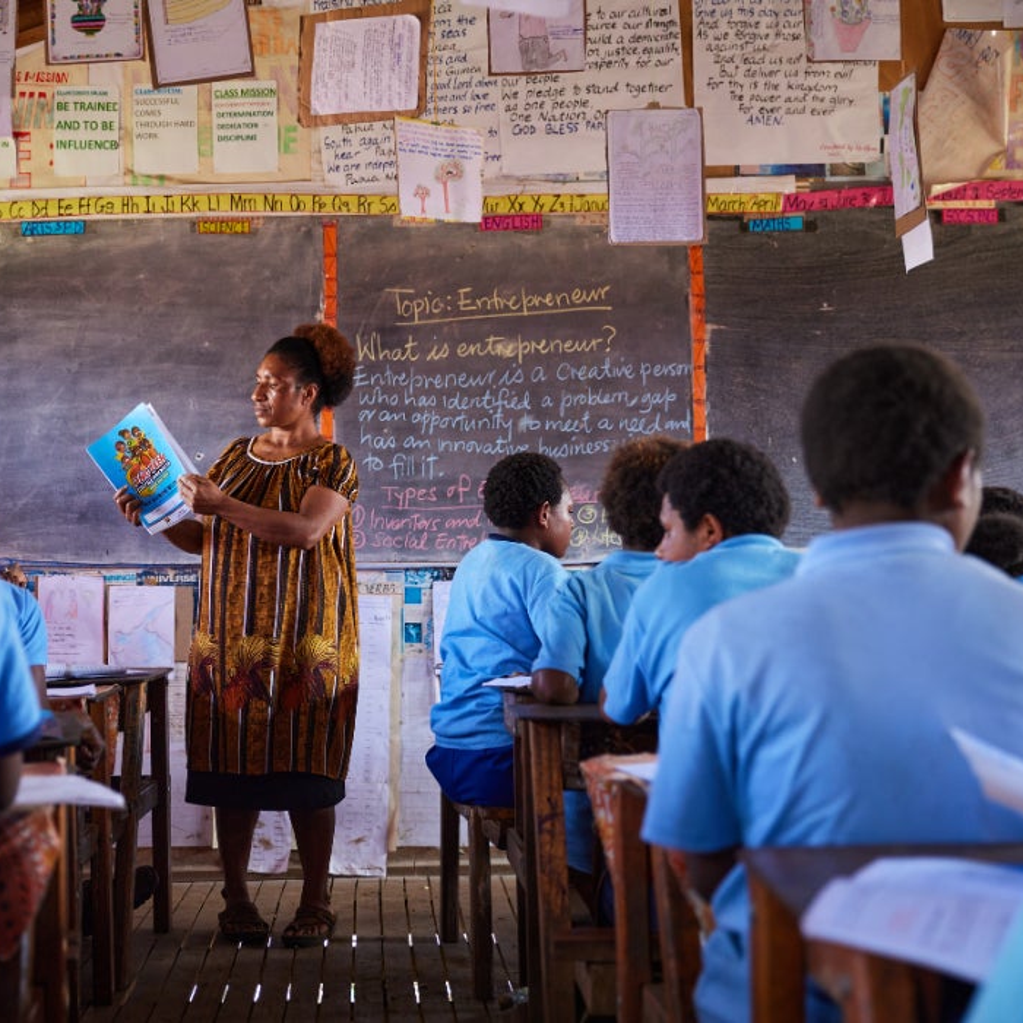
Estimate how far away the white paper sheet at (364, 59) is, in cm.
371.3
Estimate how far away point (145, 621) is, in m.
4.68
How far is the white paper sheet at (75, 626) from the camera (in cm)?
466.8
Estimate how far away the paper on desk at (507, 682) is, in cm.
293.8
